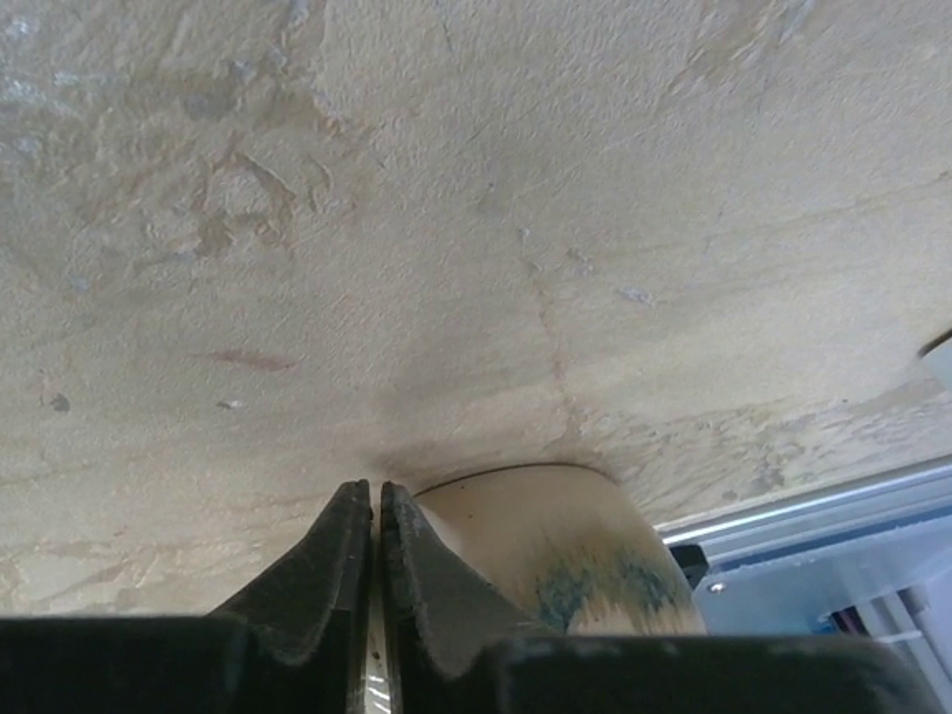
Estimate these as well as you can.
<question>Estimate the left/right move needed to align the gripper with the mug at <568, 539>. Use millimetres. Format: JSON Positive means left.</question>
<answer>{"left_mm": -49}</answer>
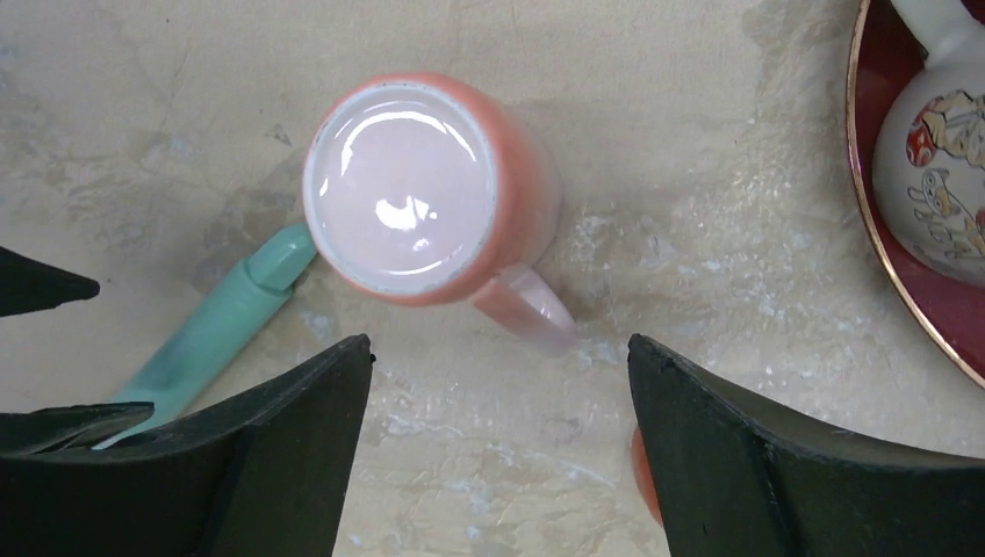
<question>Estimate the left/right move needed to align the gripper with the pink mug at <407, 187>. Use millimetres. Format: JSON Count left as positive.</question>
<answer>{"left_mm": 29}</answer>
